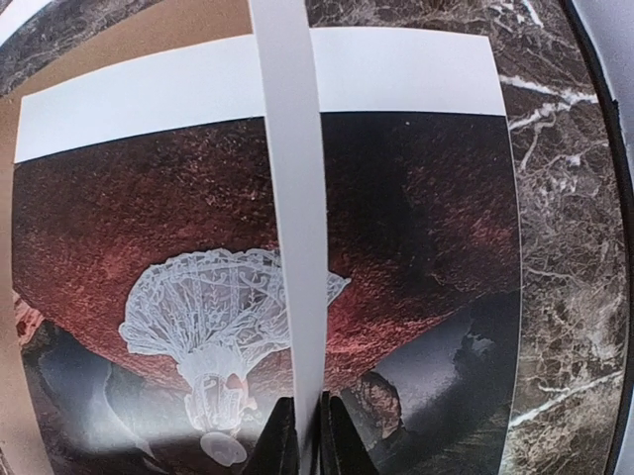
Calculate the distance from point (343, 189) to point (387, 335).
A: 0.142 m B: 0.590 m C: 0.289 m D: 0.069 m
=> D
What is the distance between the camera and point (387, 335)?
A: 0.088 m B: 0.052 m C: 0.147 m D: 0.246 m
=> C
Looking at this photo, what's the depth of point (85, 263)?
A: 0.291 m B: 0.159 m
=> B
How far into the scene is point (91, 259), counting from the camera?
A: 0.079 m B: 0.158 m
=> B
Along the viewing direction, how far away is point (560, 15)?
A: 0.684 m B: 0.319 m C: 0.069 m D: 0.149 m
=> D
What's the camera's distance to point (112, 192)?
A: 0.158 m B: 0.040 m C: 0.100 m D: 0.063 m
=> A
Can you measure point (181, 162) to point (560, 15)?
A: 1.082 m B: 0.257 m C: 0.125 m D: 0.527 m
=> B
